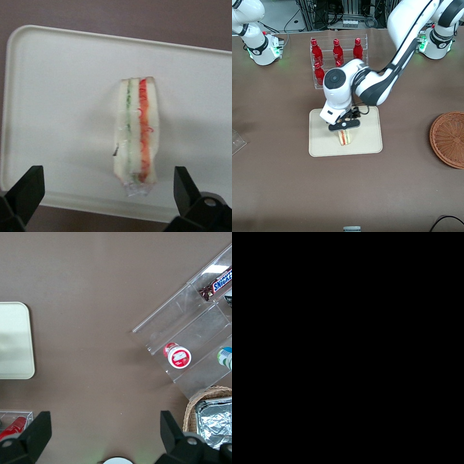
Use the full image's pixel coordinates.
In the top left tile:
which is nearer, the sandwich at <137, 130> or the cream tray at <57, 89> the sandwich
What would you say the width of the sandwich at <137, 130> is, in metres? 0.056 m
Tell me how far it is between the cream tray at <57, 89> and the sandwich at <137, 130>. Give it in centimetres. 13.7 cm
